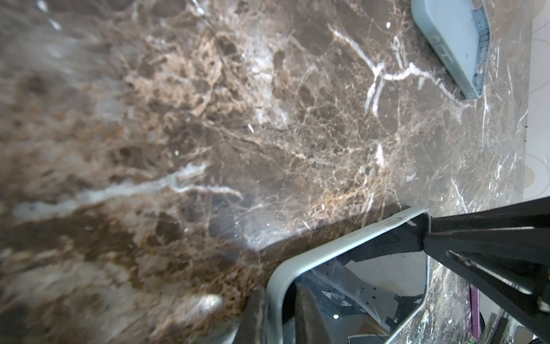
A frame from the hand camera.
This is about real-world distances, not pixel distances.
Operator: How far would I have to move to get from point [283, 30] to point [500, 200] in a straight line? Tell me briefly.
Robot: About 44.2 centimeters, straight-line.
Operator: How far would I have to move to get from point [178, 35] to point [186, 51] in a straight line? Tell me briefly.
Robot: About 0.5 centimeters, straight-line.
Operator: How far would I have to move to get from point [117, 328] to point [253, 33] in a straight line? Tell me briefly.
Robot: About 10.5 centimeters, straight-line.
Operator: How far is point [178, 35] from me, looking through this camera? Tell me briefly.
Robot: Around 7.5 centimeters.
